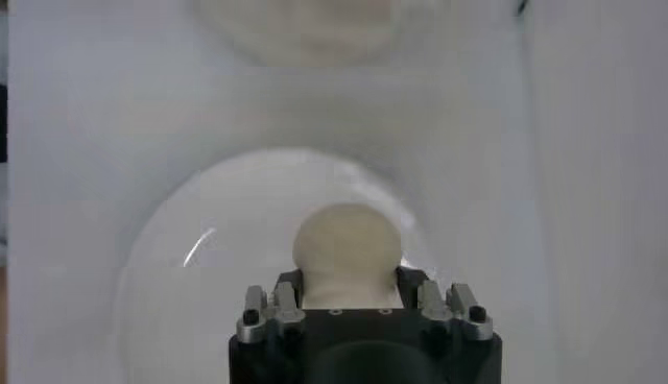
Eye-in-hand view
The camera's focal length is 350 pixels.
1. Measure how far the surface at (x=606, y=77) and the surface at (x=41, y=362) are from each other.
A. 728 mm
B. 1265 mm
A
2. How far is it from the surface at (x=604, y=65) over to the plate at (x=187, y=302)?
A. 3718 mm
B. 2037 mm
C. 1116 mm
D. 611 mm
D
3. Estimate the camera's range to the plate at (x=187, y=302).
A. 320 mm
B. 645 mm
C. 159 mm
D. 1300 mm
A
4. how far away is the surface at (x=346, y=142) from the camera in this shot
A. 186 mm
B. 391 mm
B
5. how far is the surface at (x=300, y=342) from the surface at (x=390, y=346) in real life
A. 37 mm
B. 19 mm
A
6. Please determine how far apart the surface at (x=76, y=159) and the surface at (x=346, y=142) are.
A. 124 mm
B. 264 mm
B
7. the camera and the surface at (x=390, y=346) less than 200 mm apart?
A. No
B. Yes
B
